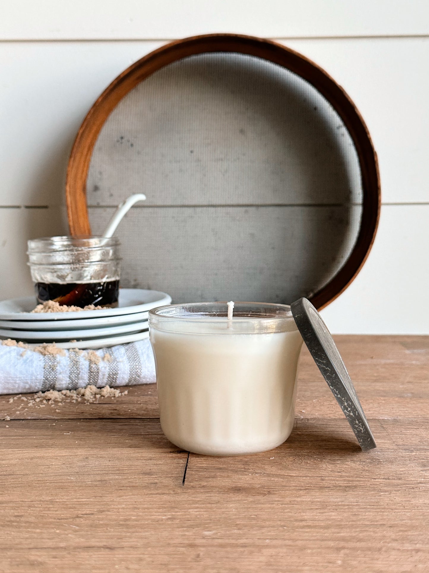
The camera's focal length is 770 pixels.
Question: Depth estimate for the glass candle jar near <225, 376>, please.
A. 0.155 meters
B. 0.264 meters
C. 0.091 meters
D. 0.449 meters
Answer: D.

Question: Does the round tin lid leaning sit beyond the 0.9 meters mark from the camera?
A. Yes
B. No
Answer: B.

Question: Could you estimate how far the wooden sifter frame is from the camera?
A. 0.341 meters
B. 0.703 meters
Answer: B.

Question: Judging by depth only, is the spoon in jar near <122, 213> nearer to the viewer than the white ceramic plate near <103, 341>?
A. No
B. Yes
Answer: A.

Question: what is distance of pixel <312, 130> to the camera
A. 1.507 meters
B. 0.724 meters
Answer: B.

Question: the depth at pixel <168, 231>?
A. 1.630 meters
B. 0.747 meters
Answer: B.

